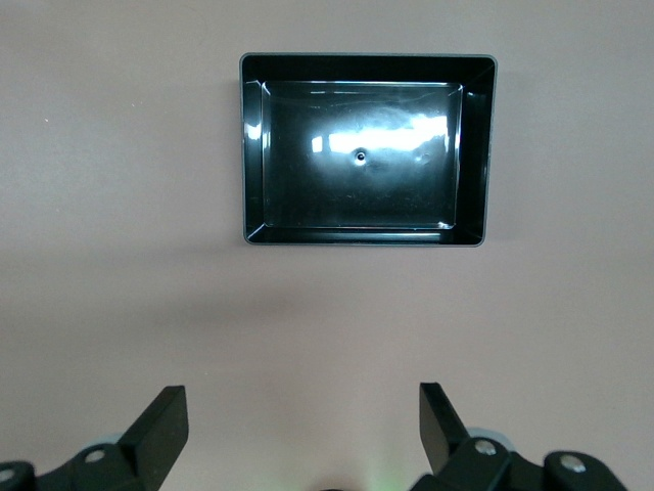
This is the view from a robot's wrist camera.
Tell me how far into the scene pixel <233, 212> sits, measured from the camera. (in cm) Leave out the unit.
61.9
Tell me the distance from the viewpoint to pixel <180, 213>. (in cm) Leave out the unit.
62.0
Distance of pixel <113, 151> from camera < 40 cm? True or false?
false
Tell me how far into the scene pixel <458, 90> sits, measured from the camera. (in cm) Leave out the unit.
58.4
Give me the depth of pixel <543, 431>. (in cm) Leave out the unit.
68.1
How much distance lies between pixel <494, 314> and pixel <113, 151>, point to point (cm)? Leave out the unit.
65.4
